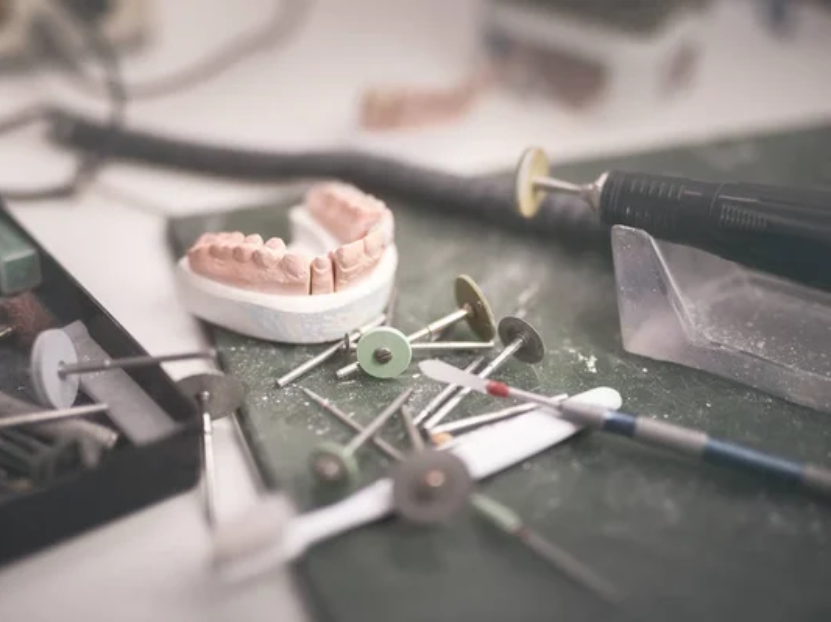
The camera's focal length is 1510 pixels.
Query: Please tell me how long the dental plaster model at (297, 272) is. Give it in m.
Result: 0.062 m
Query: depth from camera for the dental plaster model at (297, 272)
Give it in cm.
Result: 41.4 cm
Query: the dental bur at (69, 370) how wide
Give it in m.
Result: 0.019 m
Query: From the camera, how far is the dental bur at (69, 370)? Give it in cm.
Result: 38.7 cm
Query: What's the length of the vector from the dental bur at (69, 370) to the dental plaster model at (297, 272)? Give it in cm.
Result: 6.8 cm
